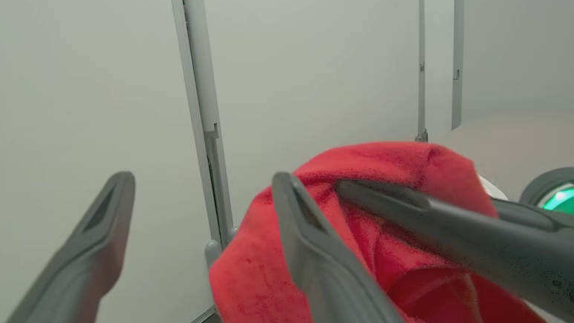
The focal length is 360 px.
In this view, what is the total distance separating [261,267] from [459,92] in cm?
138.5

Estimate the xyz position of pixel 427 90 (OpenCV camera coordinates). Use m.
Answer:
(0.507, -0.265, 1.448)

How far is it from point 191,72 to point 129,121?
0.167m

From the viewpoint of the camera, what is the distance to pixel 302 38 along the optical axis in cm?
95.4

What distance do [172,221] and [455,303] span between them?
2.155ft

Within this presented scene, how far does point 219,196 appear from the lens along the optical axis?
825 mm

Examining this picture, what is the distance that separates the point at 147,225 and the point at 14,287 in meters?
0.247

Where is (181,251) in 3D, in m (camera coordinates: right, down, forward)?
(-0.225, 0.194, 0.753)

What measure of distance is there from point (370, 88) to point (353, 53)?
0.158 meters

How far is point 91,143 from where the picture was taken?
1.856 ft

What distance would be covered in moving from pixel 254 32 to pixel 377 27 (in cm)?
56.3

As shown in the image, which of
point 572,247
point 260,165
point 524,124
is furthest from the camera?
point 524,124

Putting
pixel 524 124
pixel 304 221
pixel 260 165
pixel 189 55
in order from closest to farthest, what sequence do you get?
pixel 304 221
pixel 189 55
pixel 260 165
pixel 524 124

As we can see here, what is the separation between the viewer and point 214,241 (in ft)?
2.702

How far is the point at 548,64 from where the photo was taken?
3.875 feet

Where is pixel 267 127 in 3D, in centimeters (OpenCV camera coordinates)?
(-4.8, -8.4, 90.6)

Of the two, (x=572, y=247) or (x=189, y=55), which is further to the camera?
(x=189, y=55)

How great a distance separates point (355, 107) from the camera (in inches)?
47.80

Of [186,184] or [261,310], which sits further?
[186,184]

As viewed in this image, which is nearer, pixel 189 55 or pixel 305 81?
pixel 189 55

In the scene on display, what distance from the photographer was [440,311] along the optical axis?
14.4cm

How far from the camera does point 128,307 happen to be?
669mm

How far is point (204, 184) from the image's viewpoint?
78.1 cm
